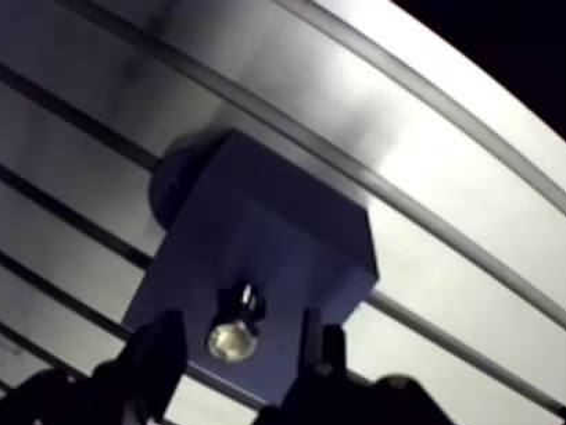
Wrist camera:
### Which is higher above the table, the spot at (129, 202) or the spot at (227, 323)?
It's the spot at (227, 323).

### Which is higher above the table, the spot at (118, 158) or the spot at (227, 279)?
It's the spot at (227, 279).

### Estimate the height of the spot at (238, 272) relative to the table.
It's 7.0 centimetres up.

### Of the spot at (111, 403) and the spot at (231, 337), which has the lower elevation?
The spot at (231, 337) is lower.

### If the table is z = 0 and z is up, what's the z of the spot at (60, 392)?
Its height is 14.8 centimetres.

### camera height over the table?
The camera is at 24.1 centimetres.

